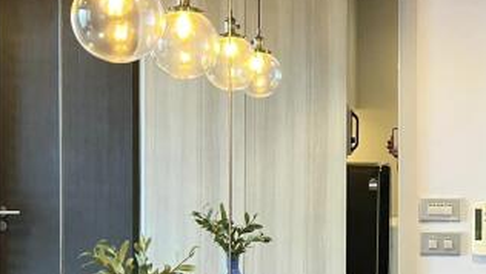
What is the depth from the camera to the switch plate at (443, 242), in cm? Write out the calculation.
Edge pixels: (420, 244), (462, 244)
Real size across the view ≈ 13.1 cm
Size in pixels = 462 - 420 = 42 px
Focal length ≈ 880 px
Depth = focal length * real size / size in pixels = 880 * 13.1 / 42 = 274.5 cm
